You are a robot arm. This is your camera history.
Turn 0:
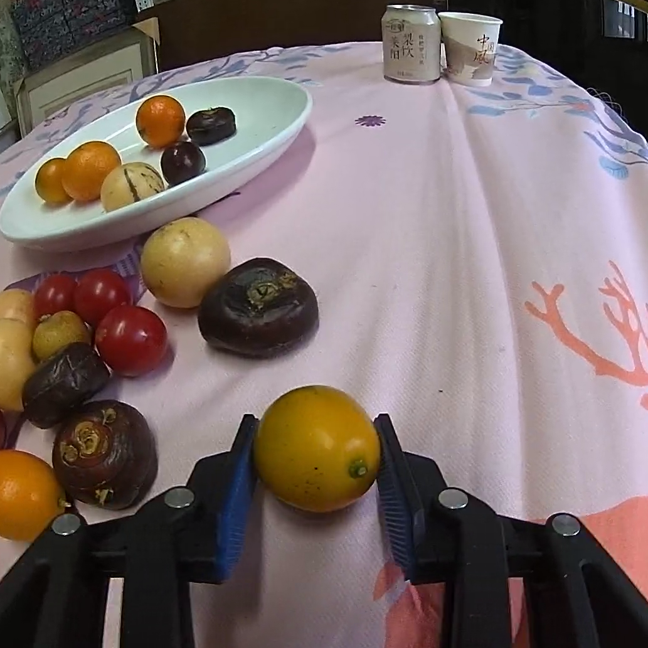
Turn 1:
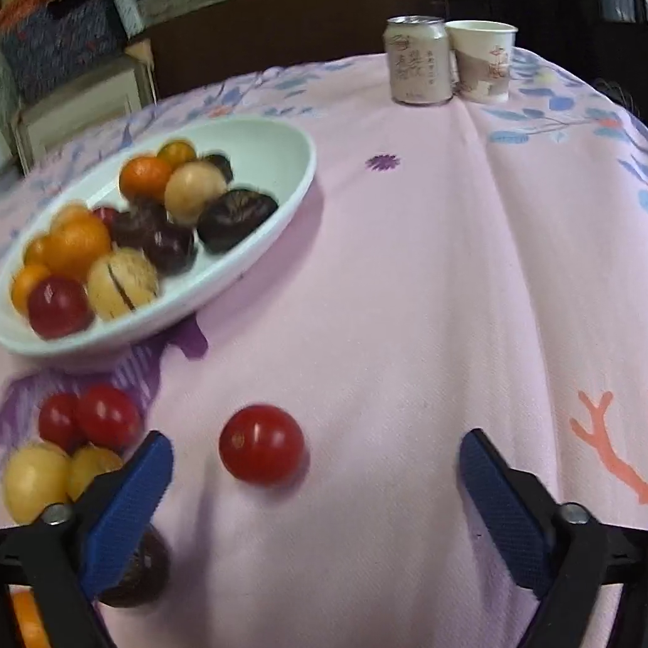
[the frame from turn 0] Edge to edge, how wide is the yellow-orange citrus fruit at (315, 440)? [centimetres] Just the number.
3.5

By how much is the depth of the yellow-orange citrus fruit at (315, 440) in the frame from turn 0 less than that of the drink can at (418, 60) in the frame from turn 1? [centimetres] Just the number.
19.1

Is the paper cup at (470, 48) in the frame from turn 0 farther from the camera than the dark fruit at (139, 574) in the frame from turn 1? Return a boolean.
True

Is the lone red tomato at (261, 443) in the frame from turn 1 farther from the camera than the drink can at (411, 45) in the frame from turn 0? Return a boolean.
False

